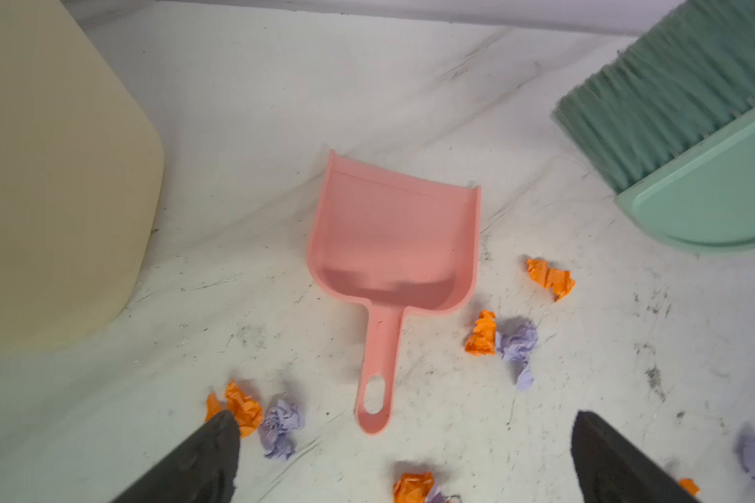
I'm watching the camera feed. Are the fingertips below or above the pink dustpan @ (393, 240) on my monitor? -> In the 2D image, the fingertips are below the pink dustpan @ (393, 240).
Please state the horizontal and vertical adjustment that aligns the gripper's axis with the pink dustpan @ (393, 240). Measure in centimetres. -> Move 1.1 centimetres left and 4.6 centimetres down.
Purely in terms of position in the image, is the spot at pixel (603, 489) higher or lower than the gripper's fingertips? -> In the image, the spot at pixel (603, 489) appears lower than the gripper's fingertips.
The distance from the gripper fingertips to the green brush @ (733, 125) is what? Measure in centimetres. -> The gap is 19.1 centimetres.
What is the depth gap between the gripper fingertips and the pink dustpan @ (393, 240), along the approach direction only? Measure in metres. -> The pink dustpan @ (393, 240) is 0.210 metres ahead.
